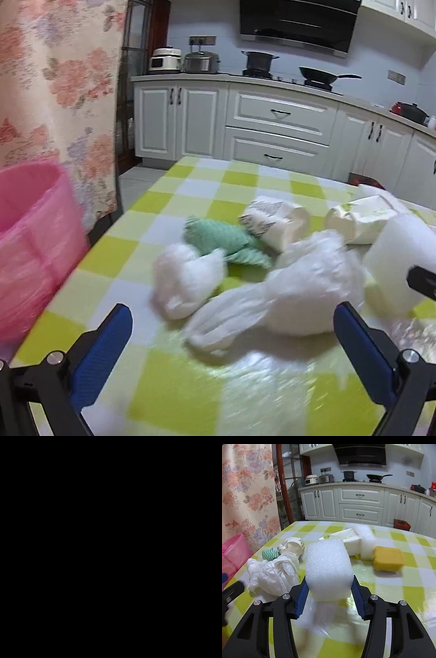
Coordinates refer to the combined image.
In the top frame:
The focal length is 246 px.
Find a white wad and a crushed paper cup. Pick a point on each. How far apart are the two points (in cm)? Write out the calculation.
White wad: pixel (186, 277), depth: about 17.2 cm
Crushed paper cup: pixel (273, 223), depth: about 22.6 cm
Gap across the image: about 8.2 cm
Depth gap = 22.6 - 17.2 = 5.4 cm
Straight-line distance = sqrt(gap across the image^2 + depth gap^2) = sqrt(8.2^2 + 5.4^2) = 9.8 cm
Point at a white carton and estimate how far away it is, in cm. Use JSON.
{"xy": [361, 218], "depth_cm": 24.6}
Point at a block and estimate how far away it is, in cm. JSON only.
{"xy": [405, 262], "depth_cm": 16.7}
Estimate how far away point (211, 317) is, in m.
0.162
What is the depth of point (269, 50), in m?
1.626
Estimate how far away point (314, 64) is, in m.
1.611
